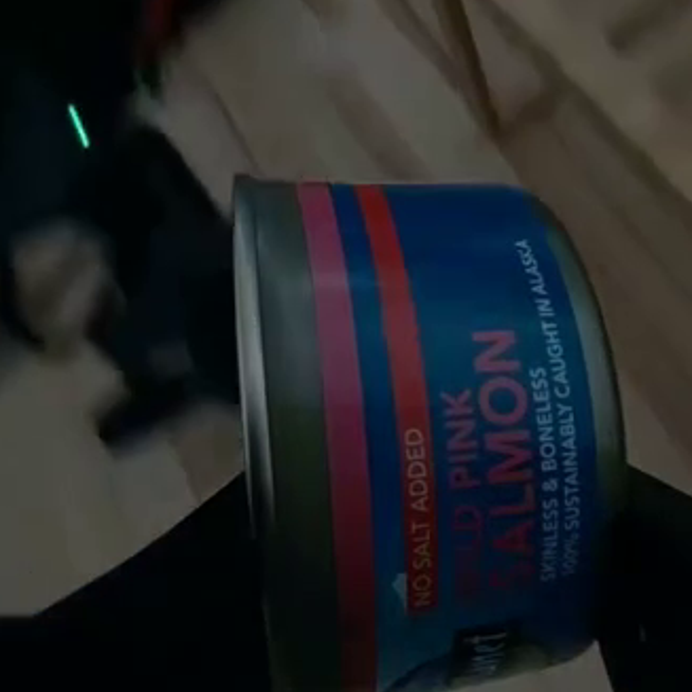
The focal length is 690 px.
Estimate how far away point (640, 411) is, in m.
0.35
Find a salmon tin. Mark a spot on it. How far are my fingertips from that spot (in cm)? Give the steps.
Where the fingertips would meet: at (441, 466), depth ≈ 10.9 cm
Salmon tin: at (434, 432), depth ≈ 7.6 cm
Ahead = object depth − fingertip depth = 7.6 − 10.9 = -3.3 cm
Right of the fingertips ≈ -0.4 cm
Down from the fingertips ≈ -0.9 cm
Distance = √(ahead² + right² + down²) = √((-3.3)² + (-0.4)² + (-0.9)²) = 3.4 cm
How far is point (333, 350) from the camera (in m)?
0.08
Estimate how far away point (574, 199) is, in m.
0.40
